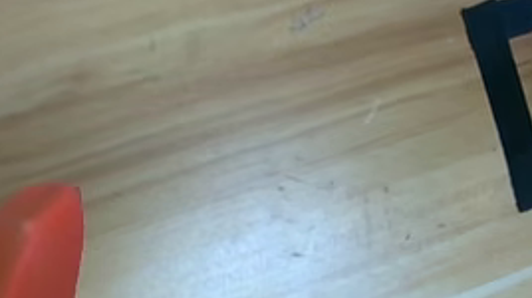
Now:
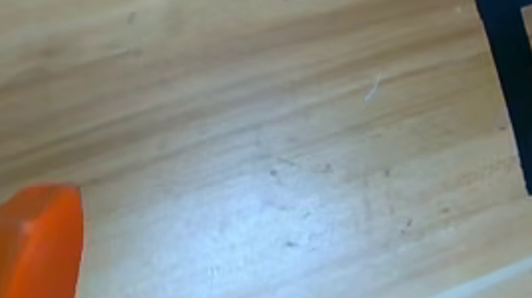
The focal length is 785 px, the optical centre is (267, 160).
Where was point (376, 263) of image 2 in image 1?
[376, 273]
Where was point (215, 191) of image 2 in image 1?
[227, 205]
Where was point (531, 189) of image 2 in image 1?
[521, 207]
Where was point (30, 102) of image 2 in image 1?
[61, 121]
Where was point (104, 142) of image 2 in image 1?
[127, 158]
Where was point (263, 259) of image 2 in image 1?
[271, 268]
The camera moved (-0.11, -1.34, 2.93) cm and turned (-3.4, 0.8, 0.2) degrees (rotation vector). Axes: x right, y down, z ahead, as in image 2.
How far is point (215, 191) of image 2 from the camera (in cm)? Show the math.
In image 1: (227, 205)
Lens distortion: small
Corrected for the turn = (227, 205) rotated by (3.4, -0.8, -0.2) degrees = (216, 159)
Shift in y = 159 - 191 = -32 px
Pixels from centre = 159 - 160 = -1 px
Depth = (focal length * move down - pixels from centre * move ahead) / shift = (785 * (-1.34) - (-1) * 2.93) / (-32) = (-1051.9 - (-2.93)) / (-32) = -1048.97 / (-32) = 32.8 cm
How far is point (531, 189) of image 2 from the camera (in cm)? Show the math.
In image 1: (521, 207)
Lens distortion: small
Corrected for the turn = (521, 207) rotated by (3.4, -0.8, -0.2) degrees = (509, 159)
Shift in y = 159 - 189 = -30 px
Pixels from centre = 159 - 160 = -1 px
Depth = (focal length * move down - pixels from centre * move ahead) / shift = (785 * (-1.34) - (-1) * 2.93) / (-30) = (-1051.9 - (-2.93)) / (-30) = -1048.97 / (-30) = 35.0 cm
